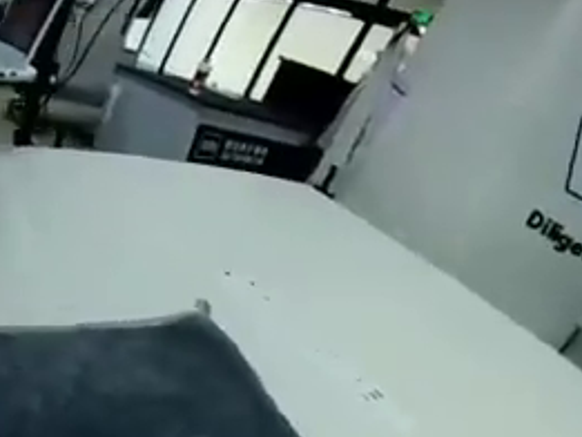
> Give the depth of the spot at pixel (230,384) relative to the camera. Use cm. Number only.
33.0
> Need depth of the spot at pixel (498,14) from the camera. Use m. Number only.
2.523
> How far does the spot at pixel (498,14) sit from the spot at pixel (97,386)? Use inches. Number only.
115.5
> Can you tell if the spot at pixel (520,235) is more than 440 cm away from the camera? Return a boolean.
false
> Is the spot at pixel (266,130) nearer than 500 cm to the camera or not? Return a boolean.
true
